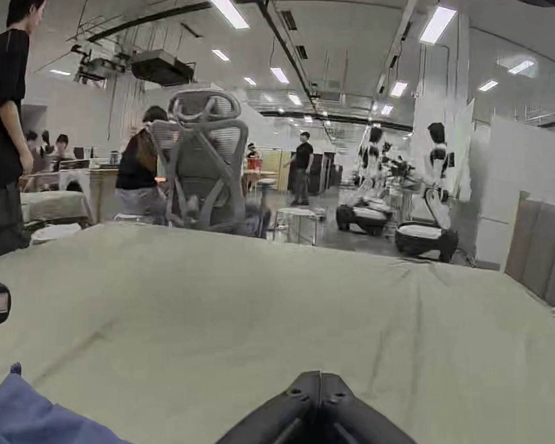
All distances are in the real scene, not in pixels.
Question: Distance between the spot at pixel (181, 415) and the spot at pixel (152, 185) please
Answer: 1.65 metres.

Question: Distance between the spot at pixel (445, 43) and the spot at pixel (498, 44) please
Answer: 1.59 metres.

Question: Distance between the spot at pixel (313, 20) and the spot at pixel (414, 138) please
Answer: 3.85 metres.

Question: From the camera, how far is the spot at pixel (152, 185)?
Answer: 1.70 metres.

